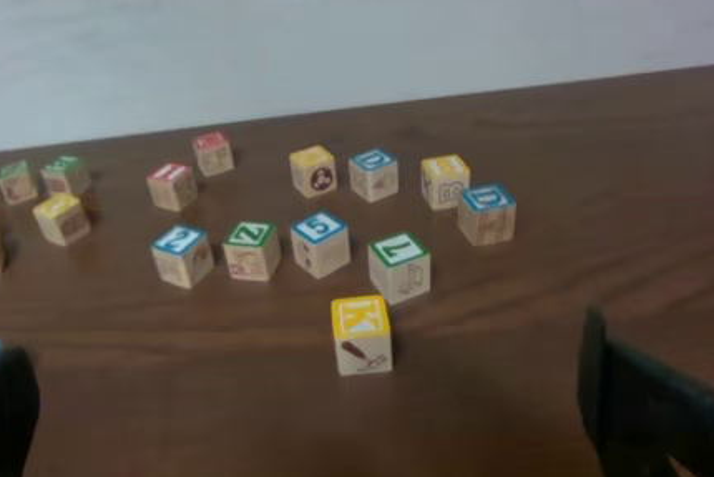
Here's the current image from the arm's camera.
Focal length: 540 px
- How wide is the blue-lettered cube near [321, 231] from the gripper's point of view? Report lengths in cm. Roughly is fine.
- Approximately 4 cm
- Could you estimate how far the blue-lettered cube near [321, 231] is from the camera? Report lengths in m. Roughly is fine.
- Approximately 0.37 m
